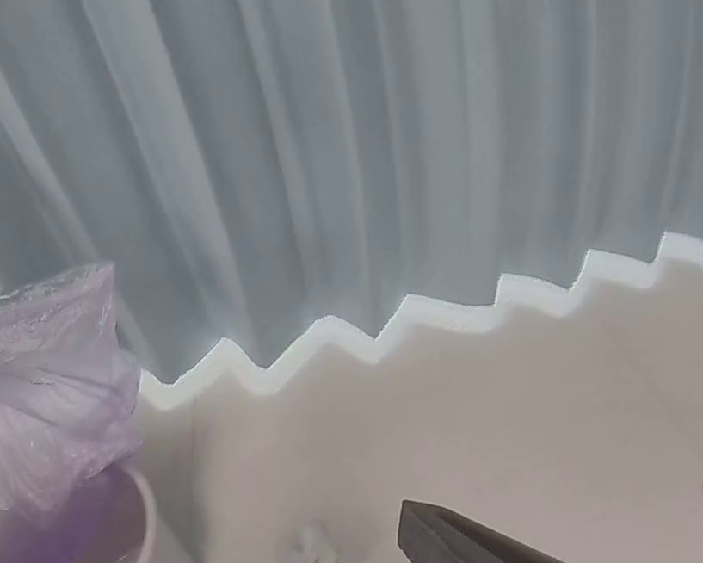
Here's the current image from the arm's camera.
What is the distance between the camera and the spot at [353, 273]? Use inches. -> ~32.7 inches
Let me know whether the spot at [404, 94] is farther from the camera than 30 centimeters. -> Yes
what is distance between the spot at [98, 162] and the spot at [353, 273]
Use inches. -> ~18.9 inches
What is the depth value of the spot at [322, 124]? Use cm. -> ~64.2 centimeters
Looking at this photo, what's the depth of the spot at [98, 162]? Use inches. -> ~23.0 inches
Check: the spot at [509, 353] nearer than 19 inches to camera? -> No
